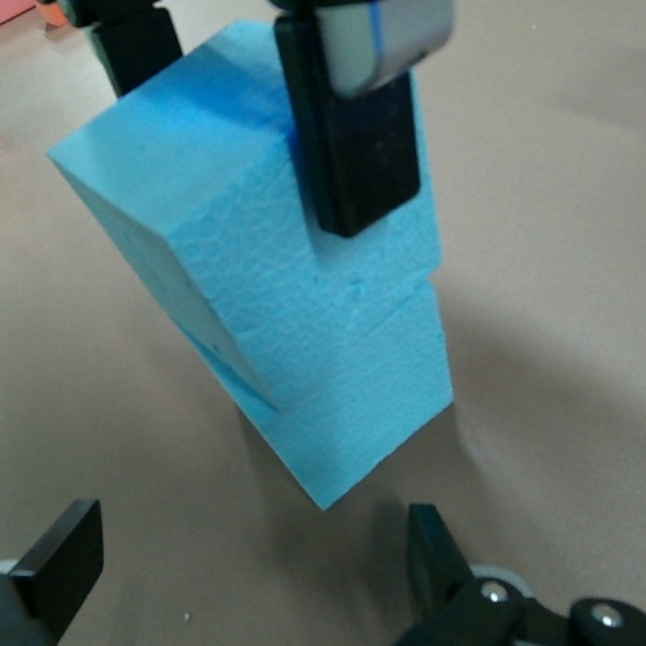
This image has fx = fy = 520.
In the gripper frame, the vertical correction needed to align with the blue block @ x=185, y=174 is 0.094 meters up.
